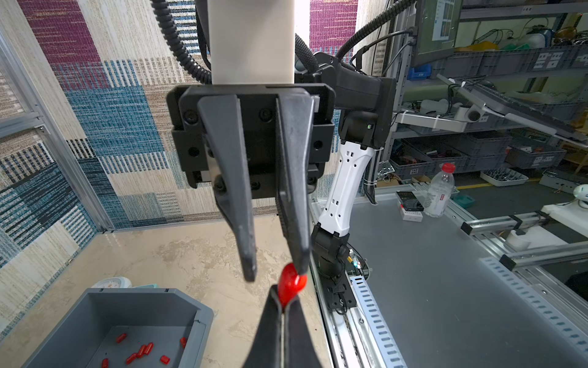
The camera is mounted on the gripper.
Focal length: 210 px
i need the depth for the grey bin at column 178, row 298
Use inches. 16.6 in
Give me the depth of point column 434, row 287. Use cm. 50.6 cm
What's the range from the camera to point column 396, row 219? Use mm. 706 mm
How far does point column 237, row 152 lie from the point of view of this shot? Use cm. 8.7 cm
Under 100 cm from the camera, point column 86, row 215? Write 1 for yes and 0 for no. 1
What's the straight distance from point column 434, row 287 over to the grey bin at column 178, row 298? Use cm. 59.2 cm
